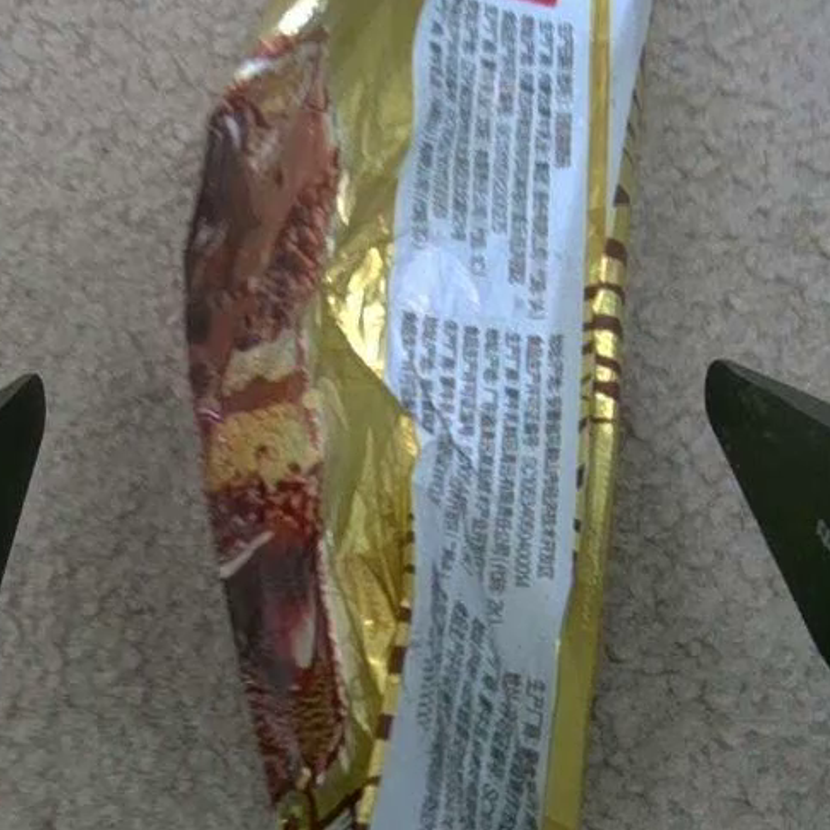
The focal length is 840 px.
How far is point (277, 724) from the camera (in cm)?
10.9
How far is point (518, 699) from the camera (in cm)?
11.5
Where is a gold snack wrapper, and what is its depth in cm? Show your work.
Position in the image: (438, 332)
Edges: (185, 328), (621, 364)
Apparent size = √((621 - 185)² + (364 - 328)²) = 437 px
Physical size ≈ 6.8 cm
Distance = focal length × physical size / apparent size = 840 × 6.8 / 437 = 13.1 cm
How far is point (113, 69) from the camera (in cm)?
17.1
